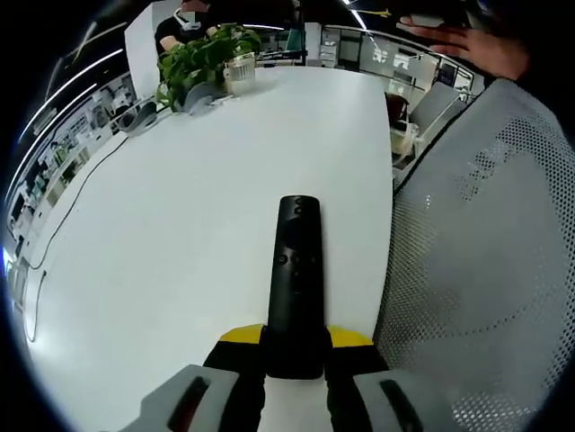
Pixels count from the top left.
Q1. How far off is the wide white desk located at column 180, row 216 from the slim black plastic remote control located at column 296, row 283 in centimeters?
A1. ~15 centimeters

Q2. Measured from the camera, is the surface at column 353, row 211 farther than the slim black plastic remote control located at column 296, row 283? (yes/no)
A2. yes

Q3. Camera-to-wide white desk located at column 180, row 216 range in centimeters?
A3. ~18 centimeters

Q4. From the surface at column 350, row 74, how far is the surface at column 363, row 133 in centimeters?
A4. ~92 centimeters

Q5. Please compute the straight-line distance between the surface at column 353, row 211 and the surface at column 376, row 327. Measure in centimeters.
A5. ~11 centimeters

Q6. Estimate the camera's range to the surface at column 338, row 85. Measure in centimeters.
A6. ~54 centimeters

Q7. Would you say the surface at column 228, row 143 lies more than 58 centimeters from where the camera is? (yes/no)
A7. no

